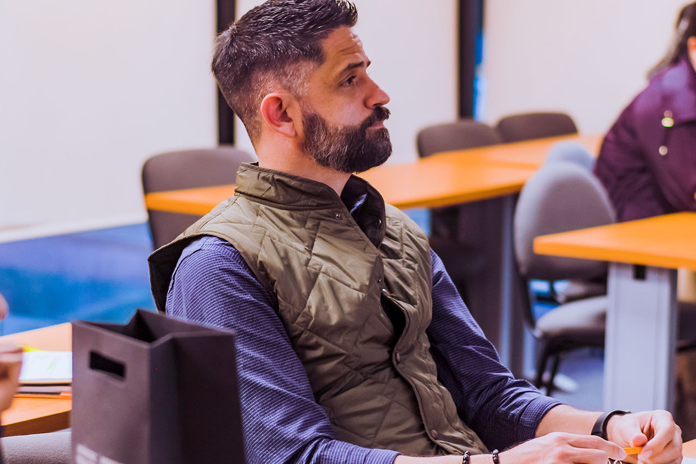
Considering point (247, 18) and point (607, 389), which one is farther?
point (607, 389)

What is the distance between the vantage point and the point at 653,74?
3896mm

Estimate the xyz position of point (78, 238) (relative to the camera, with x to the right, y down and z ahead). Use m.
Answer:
(-1.35, 0.03, 5.55)

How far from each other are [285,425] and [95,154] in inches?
166

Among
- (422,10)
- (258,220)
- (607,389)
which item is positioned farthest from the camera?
(422,10)

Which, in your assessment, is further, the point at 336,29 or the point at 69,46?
the point at 69,46

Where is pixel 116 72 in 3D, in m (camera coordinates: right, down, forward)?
(-1.16, -0.80, 5.55)

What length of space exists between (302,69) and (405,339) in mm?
456

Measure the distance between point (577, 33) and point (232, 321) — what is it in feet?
18.8

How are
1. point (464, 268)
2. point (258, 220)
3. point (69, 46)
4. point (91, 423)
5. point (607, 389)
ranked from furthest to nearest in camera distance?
1. point (69, 46)
2. point (464, 268)
3. point (607, 389)
4. point (258, 220)
5. point (91, 423)

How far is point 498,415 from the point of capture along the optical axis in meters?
1.80

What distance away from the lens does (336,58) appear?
5.81 feet

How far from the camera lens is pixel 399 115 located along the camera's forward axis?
7.08 metres

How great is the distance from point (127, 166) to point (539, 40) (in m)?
2.86

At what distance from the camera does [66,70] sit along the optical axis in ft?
17.4

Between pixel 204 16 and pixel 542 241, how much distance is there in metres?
3.28

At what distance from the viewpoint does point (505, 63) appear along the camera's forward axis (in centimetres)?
727

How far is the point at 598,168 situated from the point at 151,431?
9.85ft

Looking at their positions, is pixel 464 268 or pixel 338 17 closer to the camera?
pixel 338 17

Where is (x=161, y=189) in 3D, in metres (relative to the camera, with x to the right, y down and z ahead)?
(-0.64, -0.15, 3.81)

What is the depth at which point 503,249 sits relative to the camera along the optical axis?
4.33 m

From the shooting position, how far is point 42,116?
5.22m

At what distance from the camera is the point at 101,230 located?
18.5 feet
